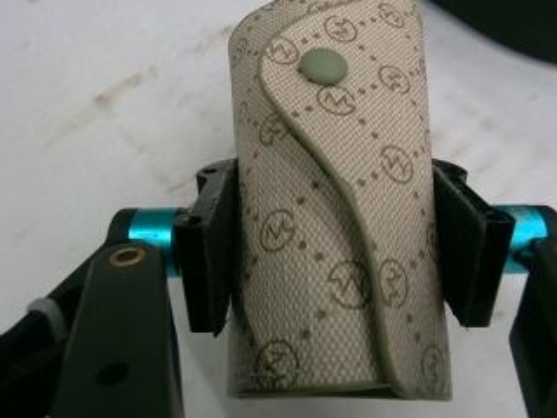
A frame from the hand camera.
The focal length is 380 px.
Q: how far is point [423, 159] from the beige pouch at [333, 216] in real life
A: About 2.9 centimetres apart.
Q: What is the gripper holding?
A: A beige patterned pouch
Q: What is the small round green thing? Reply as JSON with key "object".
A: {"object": "snap button"}
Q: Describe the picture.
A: A black gripper with shiny blue parts holds a beige patterned pouch with green trim above a pale, marked surface.
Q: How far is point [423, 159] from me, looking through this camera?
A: The camera is 8.8 centimetres from point [423, 159].
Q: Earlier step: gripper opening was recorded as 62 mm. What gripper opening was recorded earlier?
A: 62 mm
